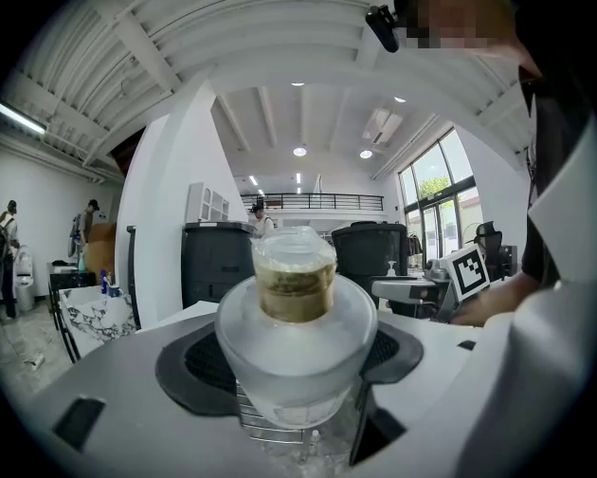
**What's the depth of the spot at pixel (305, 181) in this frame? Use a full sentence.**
From where the picture was taken, the spot at pixel (305, 181) is about 247.0 inches away.

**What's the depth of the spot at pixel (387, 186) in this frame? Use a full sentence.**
From where the picture was taken, the spot at pixel (387, 186) is about 237.8 inches away.

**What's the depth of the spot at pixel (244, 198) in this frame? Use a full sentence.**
From where the picture was taken, the spot at pixel (244, 198) is about 248.2 inches away.

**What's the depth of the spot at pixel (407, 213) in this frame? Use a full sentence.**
From where the picture was taken, the spot at pixel (407, 213) is about 205.3 inches away.

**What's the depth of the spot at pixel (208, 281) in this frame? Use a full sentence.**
From where the picture was taken, the spot at pixel (208, 281) is about 33.8 inches away.

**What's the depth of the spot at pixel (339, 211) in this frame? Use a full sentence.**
From where the picture was taken, the spot at pixel (339, 211) is about 247.8 inches away.

